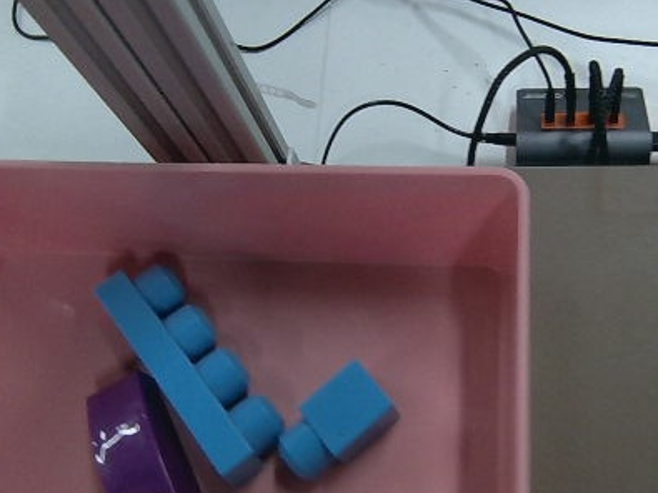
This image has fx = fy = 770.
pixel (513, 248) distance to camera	13 in
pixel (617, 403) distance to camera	15 in
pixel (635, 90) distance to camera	21 in
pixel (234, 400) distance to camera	16 in
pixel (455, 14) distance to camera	25 in
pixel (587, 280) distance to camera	16 in
